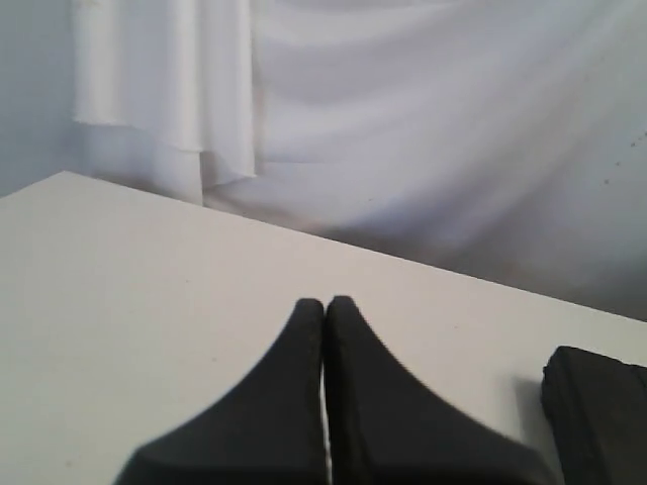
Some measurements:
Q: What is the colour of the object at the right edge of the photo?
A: The object at the right edge is black.
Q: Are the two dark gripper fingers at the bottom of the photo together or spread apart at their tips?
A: Close together
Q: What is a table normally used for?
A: Supporting objects or work
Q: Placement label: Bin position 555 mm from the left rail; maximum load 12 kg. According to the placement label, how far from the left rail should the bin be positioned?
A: 555 mm
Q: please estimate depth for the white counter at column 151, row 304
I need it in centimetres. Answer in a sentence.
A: The distance from the camera to the white counter at column 151, row 304 is 53.5 centimetres.
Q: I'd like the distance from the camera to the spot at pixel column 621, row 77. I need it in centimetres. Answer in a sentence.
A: Measured from the camera, the spot at pixel column 621, row 77 is 68.9 centimetres away.
